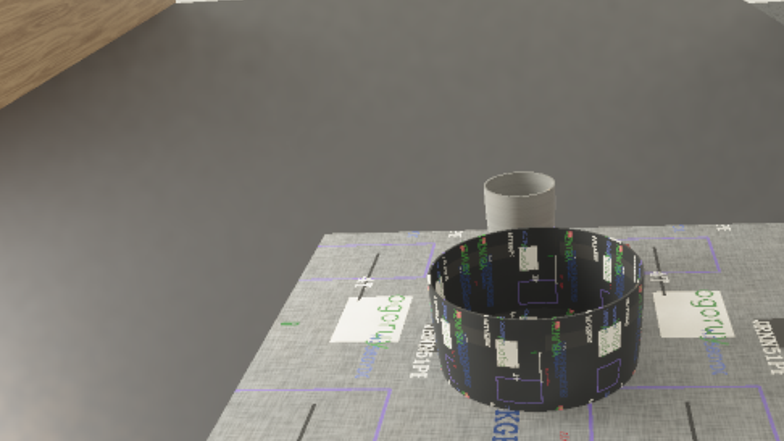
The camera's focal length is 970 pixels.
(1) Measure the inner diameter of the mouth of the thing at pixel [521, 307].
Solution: 0.126 m
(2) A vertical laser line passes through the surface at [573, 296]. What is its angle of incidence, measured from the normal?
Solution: 84 degrees
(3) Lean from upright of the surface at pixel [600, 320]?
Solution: 0 degrees
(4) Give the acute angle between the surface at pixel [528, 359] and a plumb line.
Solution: 2 degrees
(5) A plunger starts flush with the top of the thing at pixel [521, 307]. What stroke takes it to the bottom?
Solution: 0.057 m
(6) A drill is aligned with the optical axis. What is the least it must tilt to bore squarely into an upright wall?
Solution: 22 degrees
